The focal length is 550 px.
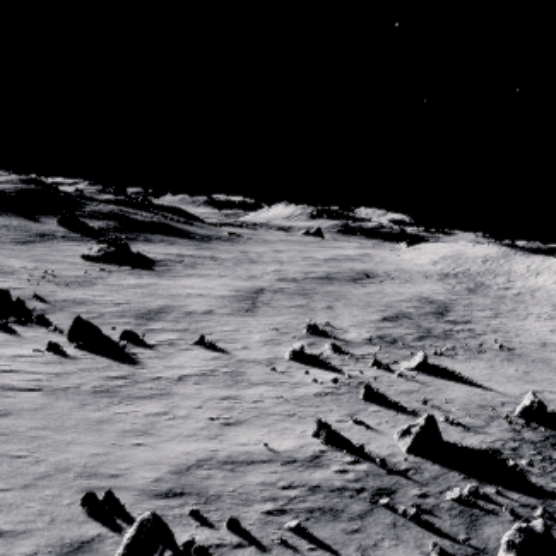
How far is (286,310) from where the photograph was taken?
45227 mm

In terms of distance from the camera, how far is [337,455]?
17.0 metres

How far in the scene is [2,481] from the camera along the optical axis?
1202cm

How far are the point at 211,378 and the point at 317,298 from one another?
3019 cm

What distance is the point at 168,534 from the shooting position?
8.44m

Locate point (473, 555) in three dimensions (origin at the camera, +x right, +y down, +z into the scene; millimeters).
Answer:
(4347, 6062, 12214)

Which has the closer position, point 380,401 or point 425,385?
point 380,401

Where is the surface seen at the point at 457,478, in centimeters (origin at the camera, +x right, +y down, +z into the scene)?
(547, 598, 1655)

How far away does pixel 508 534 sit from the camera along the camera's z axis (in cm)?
1192

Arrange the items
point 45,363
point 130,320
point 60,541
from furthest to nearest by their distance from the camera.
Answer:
point 130,320, point 45,363, point 60,541

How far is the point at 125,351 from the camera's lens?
1084 inches

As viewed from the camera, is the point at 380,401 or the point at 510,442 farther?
the point at 380,401

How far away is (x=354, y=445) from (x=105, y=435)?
24.8 ft

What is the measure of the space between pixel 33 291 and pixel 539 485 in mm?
36500

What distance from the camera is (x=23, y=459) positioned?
13.3 meters

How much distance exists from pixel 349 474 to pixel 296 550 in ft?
15.6

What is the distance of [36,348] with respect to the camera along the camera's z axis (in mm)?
26129

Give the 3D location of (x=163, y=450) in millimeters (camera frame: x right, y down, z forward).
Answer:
(-2918, 4493, 15219)

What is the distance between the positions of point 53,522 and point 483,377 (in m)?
24.2

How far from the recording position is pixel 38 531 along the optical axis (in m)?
10.3

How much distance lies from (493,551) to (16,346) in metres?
21.5

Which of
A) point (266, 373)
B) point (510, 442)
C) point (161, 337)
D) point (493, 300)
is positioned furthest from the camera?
point (493, 300)
